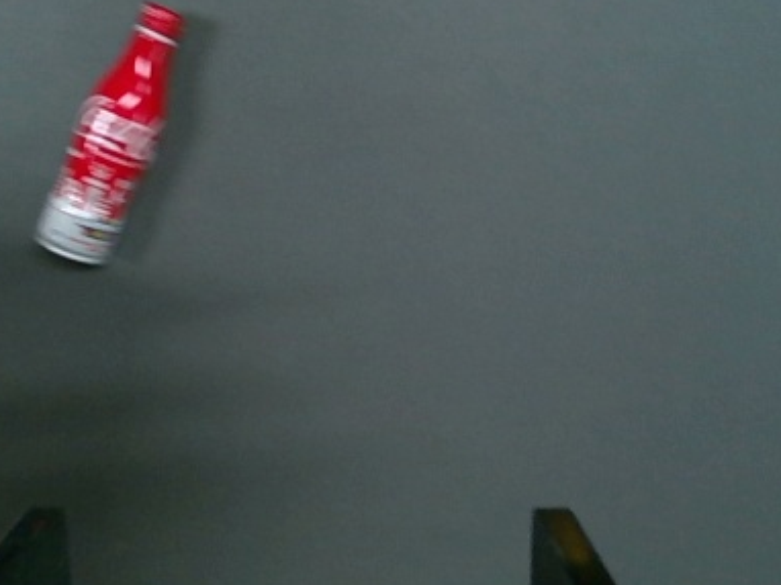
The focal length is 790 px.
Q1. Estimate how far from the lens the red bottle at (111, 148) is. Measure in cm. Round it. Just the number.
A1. 54

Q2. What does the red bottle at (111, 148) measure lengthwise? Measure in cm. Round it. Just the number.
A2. 19

